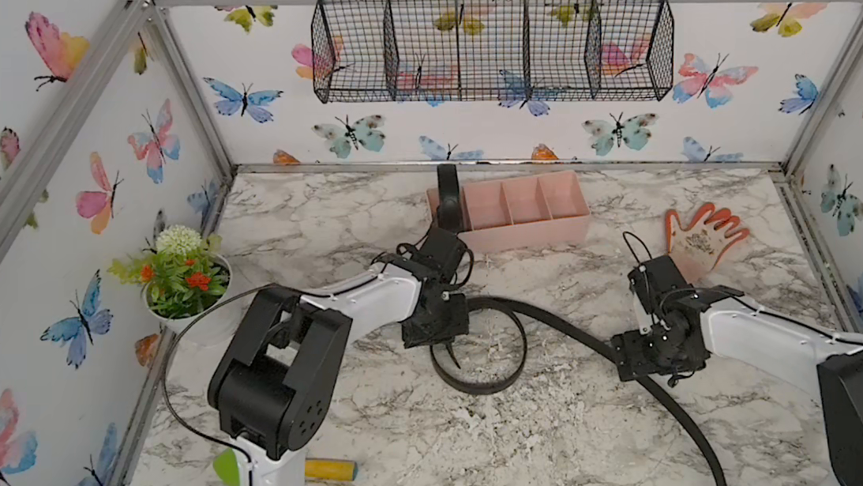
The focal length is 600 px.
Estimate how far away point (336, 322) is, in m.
0.533
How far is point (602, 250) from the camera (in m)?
1.110
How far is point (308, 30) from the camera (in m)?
0.905
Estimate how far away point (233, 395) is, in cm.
52.4
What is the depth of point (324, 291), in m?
0.591
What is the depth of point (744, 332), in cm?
61.4
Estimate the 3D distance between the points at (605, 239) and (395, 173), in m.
0.451
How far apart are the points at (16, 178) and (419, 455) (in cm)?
61.5
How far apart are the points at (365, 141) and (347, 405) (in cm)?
55.3
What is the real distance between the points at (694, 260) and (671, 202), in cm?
15.2
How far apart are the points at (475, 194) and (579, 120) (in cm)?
26.9
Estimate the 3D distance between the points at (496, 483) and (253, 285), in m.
0.541
